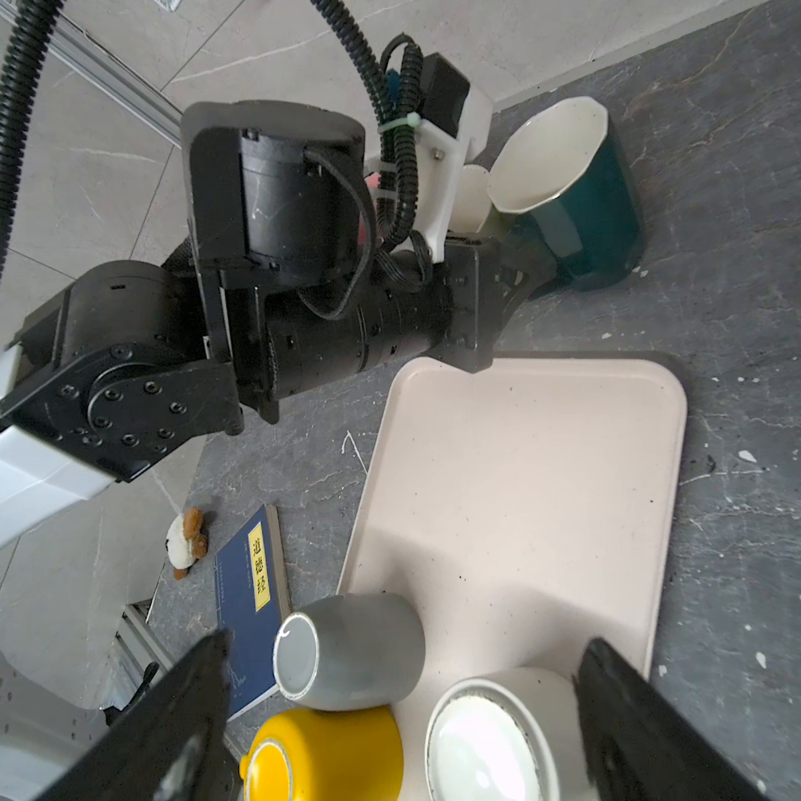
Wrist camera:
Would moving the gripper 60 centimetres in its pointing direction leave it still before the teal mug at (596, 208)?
No

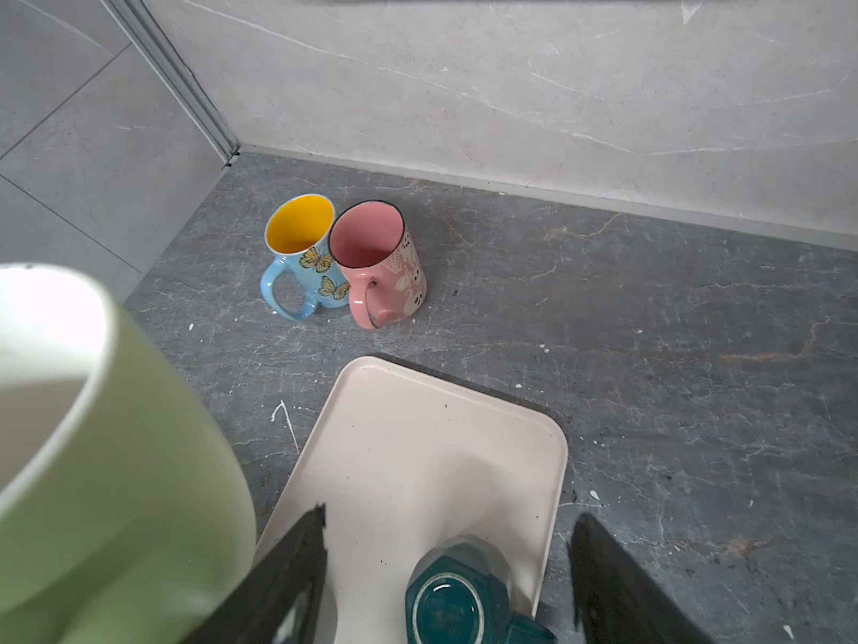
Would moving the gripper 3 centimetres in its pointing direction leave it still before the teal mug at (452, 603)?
Yes

